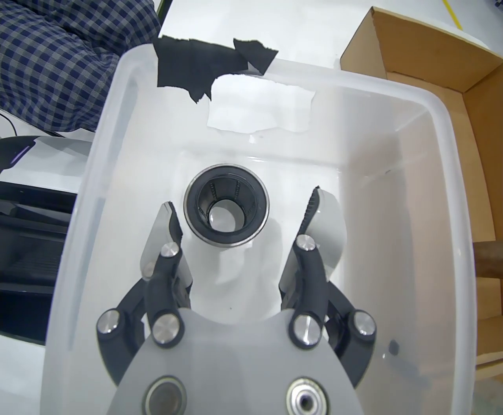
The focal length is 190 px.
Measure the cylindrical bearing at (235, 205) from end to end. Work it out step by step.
Real size ≈ 5.0 cm
Edge pixels: (184, 205), (268, 205)
Size in the image = 268 - 184 = 84 px
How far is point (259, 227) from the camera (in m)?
0.110
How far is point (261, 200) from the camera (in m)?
0.114
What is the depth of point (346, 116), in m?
0.132
